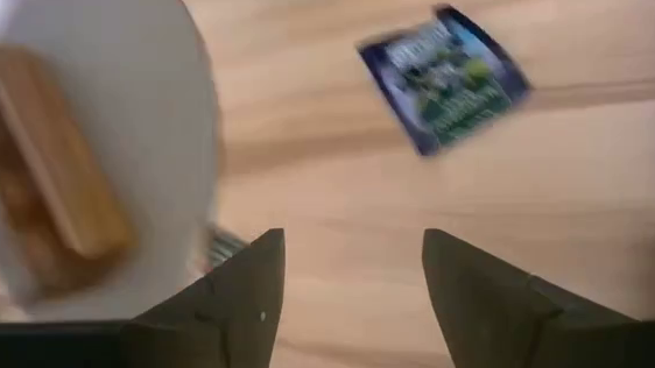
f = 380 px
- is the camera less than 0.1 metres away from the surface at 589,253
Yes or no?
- no
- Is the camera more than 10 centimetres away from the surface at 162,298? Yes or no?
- yes
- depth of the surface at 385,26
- 22.5 centimetres
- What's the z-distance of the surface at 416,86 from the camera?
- 21.5 centimetres
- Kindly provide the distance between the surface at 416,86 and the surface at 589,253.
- 12.1 centimetres
